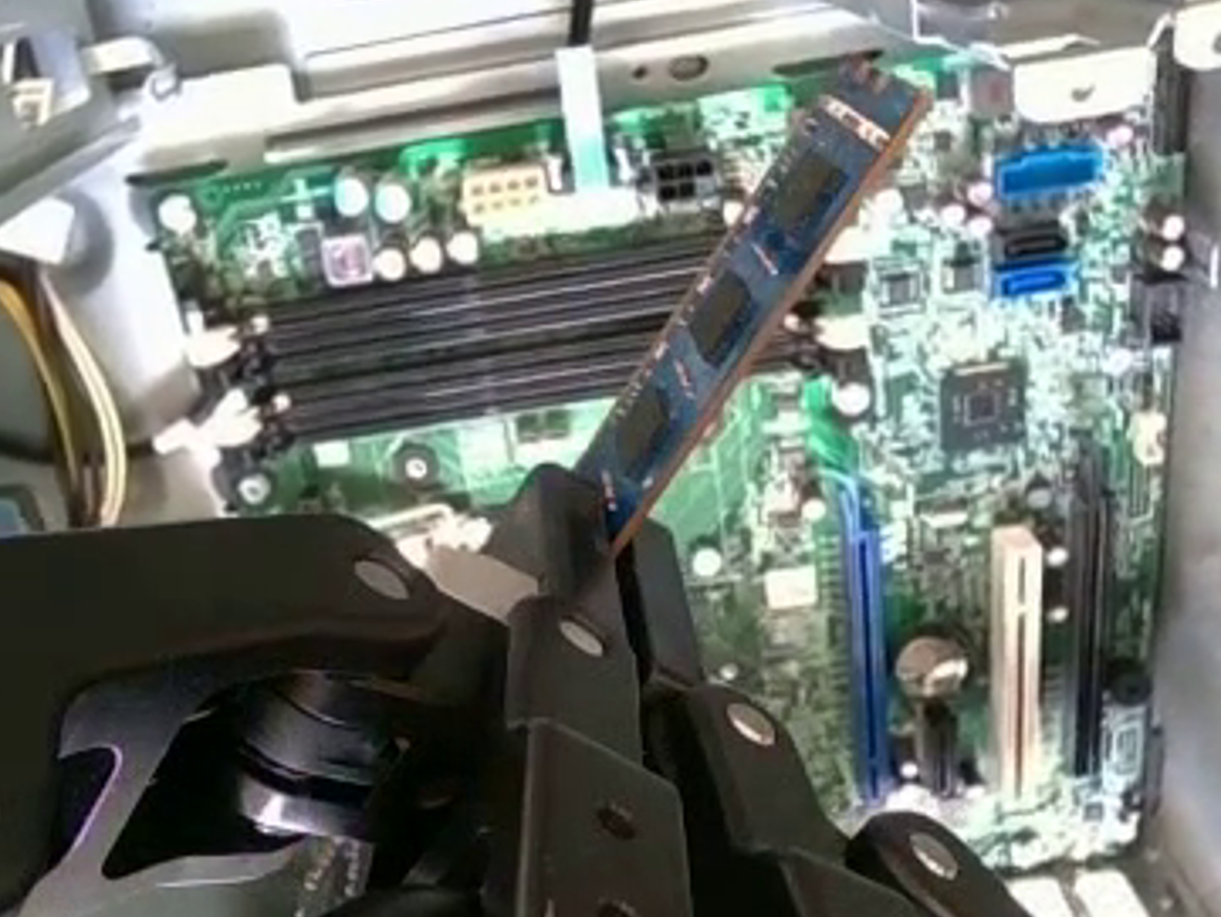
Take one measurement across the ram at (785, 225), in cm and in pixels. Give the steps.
Actual size: about 5.3 cm
Opposite edges: (603, 486), (890, 76)
Size in the image = sqrt((890 - 603)^2 + (486 - 76)^2) = 500 px
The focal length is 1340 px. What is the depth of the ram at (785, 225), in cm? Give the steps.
Distance = focal length * actual size / size in the image = 1340 * 5.3 / 500 = 14.2 cm
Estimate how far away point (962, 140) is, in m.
0.311
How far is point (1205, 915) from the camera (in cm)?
37.8
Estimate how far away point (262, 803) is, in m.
0.107
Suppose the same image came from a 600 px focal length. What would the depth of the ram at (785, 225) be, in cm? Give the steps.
Distance = focal length * actual size / size in the image = 600 * 5.3 / 500 = 6.4 cm
